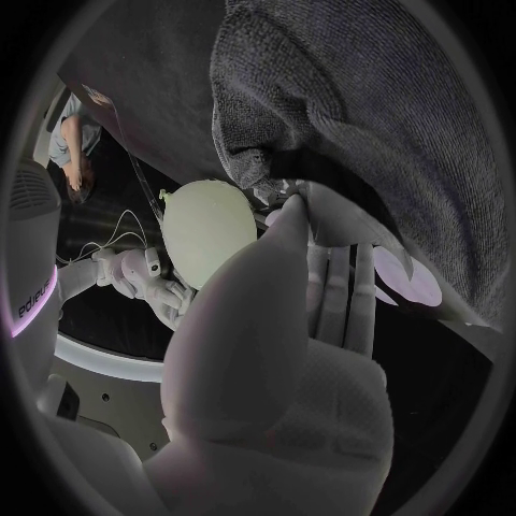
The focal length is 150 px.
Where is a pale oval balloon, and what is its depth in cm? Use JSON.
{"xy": [204, 223], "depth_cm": 19.7}
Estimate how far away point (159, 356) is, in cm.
125.5
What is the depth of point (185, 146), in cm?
17.2
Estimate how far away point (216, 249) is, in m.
0.206
